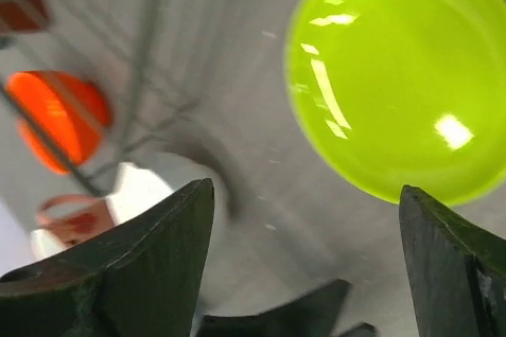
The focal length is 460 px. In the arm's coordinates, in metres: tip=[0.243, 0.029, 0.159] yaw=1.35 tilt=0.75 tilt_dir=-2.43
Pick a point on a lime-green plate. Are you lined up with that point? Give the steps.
Lime-green plate: at (414, 80)
Spot straight below the gripper: (460, 80)
Error right in the picture ≈ -0.027 m
Error up in the picture ≈ -0.005 m
Picture right, in the arm's axes = (cos(yaw), sin(yaw)) = (cos(1.35), sin(1.35)) = (0.219, 0.976)
Picture up, in the arm's axes = (-sin(yaw), cos(yaw)) = (-0.976, 0.219)
Move = error right · picture right + error up · picture up = -0.027 · (0.219, 0.976) + (-0.005) · (-0.976, 0.219) = (-0.001, -0.027) m
Target = tip + move = (0.243, 0.029) + (-0.001, -0.027) = (0.242, 0.002) m
Length of the move = √((-0.001)² + (-0.027)²) = 0.027 m
Lined up (within 0.02 m)? 0.027 ≥ 0.02, so no
